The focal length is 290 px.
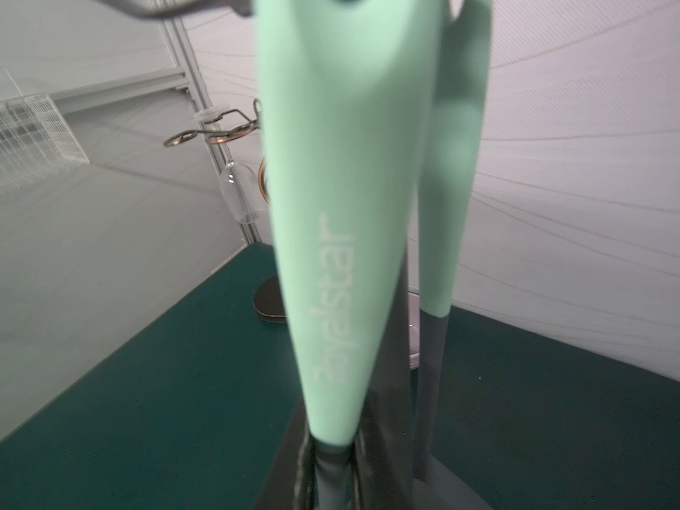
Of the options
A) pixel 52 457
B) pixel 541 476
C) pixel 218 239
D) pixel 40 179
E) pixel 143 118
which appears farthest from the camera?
pixel 218 239

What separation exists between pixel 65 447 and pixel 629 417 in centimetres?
75.3

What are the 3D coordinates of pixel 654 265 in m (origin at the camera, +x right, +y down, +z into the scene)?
(0.357, 0.012, 0.342)

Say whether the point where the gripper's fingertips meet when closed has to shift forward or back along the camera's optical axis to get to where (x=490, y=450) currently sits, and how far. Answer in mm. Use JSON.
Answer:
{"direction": "forward", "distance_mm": 250}

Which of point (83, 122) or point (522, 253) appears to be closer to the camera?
point (522, 253)

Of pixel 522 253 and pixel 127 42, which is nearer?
pixel 522 253

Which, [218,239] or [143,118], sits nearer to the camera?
[143,118]

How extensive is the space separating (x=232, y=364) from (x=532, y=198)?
50.9 centimetres

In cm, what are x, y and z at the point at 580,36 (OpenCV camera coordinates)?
(23.3, -19.8, 28.4)

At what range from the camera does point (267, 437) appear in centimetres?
38.6

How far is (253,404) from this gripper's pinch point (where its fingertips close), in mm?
386

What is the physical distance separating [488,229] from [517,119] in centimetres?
14.7

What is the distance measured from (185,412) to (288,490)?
0.468 metres

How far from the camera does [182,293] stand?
0.668 meters

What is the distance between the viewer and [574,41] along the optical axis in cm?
28.7

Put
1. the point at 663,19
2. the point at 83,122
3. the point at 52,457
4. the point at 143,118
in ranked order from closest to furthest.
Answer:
the point at 663,19
the point at 52,457
the point at 83,122
the point at 143,118

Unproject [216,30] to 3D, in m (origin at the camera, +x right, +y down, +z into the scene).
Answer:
(-0.223, -0.376, 0.497)

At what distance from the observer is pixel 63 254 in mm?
484

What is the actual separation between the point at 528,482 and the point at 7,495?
65.4 cm

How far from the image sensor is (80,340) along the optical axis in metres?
0.525

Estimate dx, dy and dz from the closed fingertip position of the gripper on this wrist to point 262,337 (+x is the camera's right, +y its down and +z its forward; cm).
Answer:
(-14.0, 9.3, 42.9)

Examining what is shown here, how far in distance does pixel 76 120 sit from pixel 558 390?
828mm

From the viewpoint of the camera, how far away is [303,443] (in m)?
0.072

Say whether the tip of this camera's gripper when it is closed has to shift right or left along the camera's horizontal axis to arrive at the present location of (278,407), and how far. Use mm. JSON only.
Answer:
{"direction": "left", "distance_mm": 86}

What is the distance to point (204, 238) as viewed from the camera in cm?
68.8

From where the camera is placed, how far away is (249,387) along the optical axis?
17.62 inches

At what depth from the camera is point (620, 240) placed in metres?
0.349
